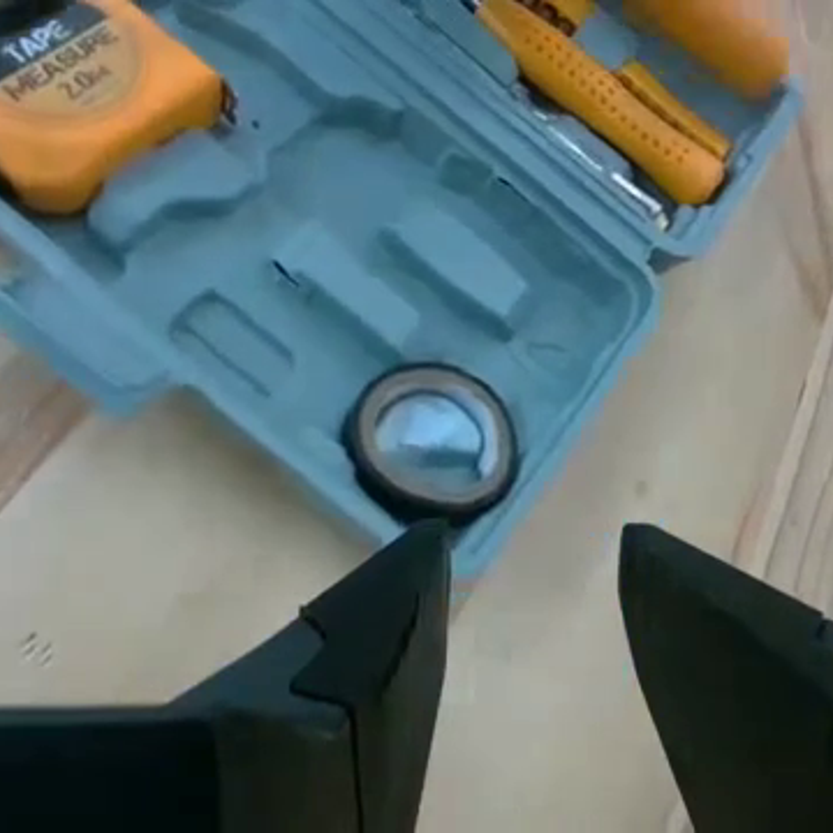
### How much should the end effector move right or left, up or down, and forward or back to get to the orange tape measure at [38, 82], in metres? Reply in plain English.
The move is 0.118 meters left, 0.072 meters up and 0.101 meters forward.

